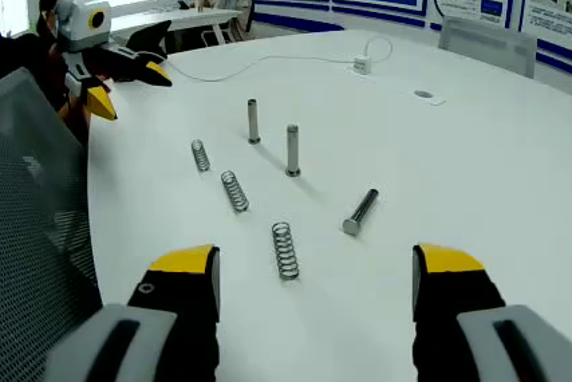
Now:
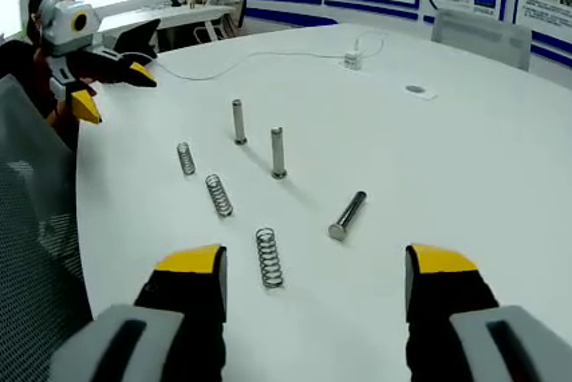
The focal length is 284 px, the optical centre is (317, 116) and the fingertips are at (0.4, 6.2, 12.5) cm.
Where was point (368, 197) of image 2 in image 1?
[380, 196]
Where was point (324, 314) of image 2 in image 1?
[337, 307]
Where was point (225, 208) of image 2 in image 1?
[241, 203]
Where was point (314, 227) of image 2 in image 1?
[328, 222]
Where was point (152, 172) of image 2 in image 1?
[165, 168]
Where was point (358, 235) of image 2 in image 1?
[370, 231]
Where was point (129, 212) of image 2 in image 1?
[142, 207]
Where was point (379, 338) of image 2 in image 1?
[389, 333]
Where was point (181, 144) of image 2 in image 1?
[195, 141]
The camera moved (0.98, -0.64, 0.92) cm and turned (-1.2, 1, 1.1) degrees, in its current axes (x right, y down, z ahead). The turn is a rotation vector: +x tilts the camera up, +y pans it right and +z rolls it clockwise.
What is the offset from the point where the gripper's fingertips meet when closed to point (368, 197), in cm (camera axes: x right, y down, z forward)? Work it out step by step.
Match in image 1: (380, 196)
Lens distortion: small
Corrected for the turn = (380, 196) rotated by (1.2, -1, -1.1) degrees = (376, 188)
Disparity in y = 188 - 197 = -9 px, too small to triangulate
Depth: about 27.4 cm
Right of the camera: about 5.1 cm
Down from the camera: about 8.2 cm
Offset = (right, down, depth) - fingertips = (5.1, 8.2, 27.4) - (0.4, 6.2, 12.5) = (4.7, 2.0, 14.9) cm
If I closed now, would that point be between the fingertips? no
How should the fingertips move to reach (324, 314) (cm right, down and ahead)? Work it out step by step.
Match in image 1: (337, 307)
Lens distortion: too large to triangulate
Depth: about 16.2 cm
Right of the camera: about 0.5 cm
Down from the camera: about 13.7 cm
Offset = (right, down, depth) - fingertips = (0.5, 13.7, 16.2) - (0.4, 6.2, 12.5) = (0.1, 7.5, 3.7) cm
If I closed now, would that point be between the fingertips? no
